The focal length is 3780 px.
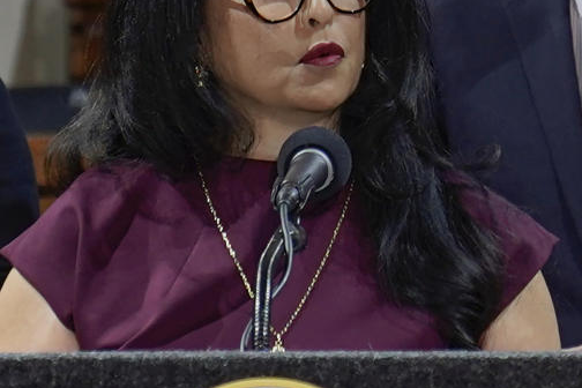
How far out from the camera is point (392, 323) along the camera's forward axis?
335 centimetres

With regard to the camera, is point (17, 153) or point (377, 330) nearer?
point (377, 330)

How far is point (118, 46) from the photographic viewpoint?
3657 millimetres

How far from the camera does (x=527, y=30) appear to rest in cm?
430

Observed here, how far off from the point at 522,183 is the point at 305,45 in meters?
0.79

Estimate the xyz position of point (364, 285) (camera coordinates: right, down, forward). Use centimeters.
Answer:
(7, 8, 338)

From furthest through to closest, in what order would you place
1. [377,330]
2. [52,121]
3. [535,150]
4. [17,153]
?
[52,121] → [17,153] → [535,150] → [377,330]

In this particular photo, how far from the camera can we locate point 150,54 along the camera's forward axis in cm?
356

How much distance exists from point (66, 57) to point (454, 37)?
36.0ft

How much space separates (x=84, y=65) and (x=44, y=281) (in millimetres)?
8810

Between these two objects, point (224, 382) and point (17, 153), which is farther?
point (17, 153)

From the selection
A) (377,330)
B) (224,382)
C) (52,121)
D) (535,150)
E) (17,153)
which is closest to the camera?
(224,382)

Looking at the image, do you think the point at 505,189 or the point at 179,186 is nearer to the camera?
the point at 179,186

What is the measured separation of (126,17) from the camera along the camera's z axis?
11.9 ft

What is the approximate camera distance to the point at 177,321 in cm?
336

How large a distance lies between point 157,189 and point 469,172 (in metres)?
0.45

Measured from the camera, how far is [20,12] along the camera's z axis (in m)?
15.0

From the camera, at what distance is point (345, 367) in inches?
100

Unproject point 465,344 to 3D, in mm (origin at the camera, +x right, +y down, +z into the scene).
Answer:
(155, 133, 3345)

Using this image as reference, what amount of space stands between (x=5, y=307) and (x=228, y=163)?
0.27 metres

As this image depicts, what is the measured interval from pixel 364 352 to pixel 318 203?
92 centimetres

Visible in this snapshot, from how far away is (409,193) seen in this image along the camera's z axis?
3.45 m

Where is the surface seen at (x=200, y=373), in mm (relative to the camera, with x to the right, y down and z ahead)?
(-61, 121, 2543)
